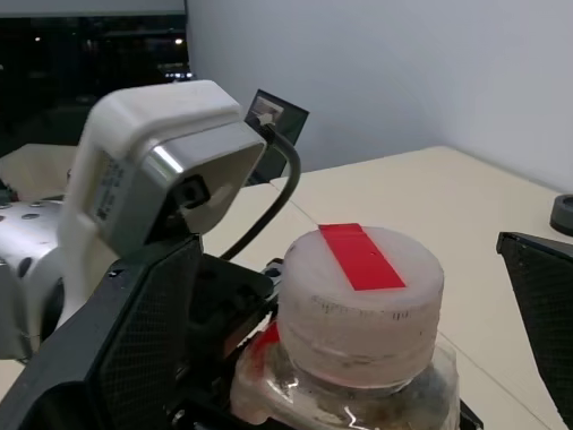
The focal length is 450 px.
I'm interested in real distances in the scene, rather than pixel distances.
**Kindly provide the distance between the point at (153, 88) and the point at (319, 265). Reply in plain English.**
Measured point to point, the point at (153, 88) and the point at (319, 265) are 0.062 m apart.

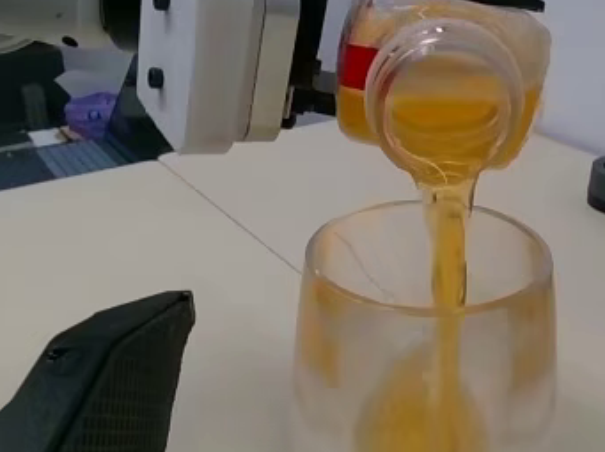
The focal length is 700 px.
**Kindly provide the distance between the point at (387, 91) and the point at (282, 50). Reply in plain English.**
Measured point to point, the point at (387, 91) and the point at (282, 50) are 0.039 m apart.

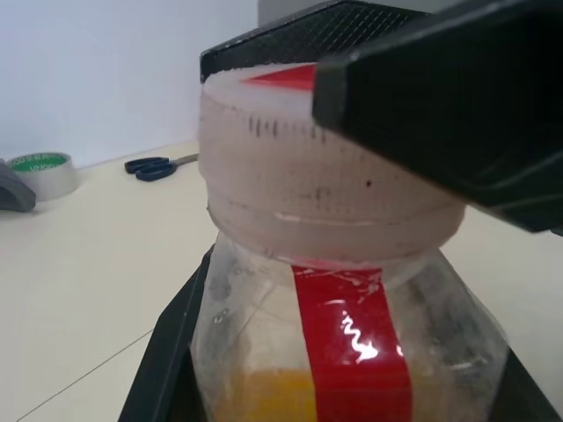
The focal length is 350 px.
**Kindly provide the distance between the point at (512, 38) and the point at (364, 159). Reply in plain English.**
Measured point to point, the point at (512, 38) and the point at (364, 159) are 0.027 m apart.

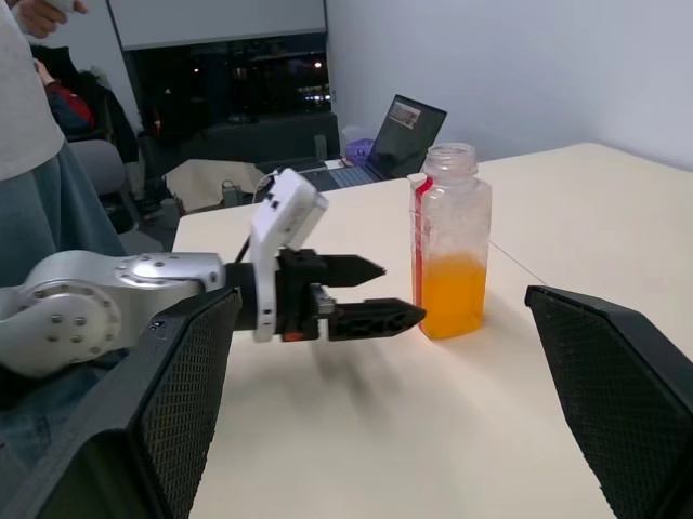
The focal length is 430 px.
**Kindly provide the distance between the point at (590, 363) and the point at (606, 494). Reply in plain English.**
Measured point to point, the point at (590, 363) and the point at (606, 494) are 0.022 m apart.

